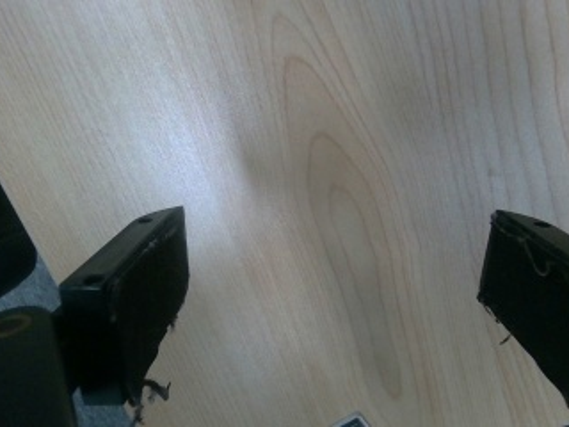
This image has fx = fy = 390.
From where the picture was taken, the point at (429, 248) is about 0.159 meters away.
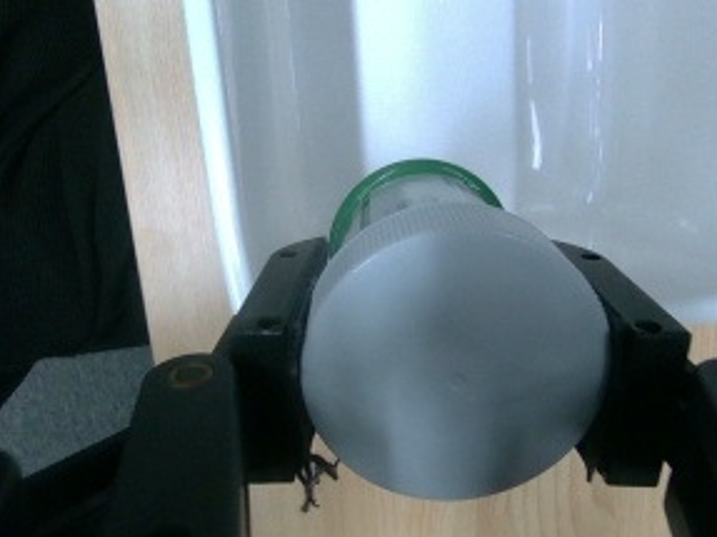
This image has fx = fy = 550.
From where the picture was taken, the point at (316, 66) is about 0.257 meters away.
